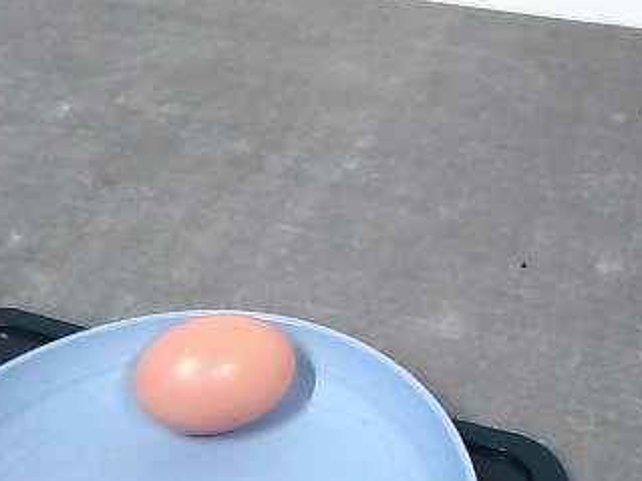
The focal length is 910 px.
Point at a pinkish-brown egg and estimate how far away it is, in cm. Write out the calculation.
Pixel: (214, 375)
Edge pixels: (133, 374), (294, 374)
Apparent size = 294 - 133 = 161 px
Physical size: about 5.7 cm
Distance = focal length * physical size / apparent size = 910 * 5.7 / 161 = 32.2 cm
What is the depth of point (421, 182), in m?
0.49
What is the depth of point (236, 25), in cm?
63.3
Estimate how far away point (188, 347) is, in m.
0.32
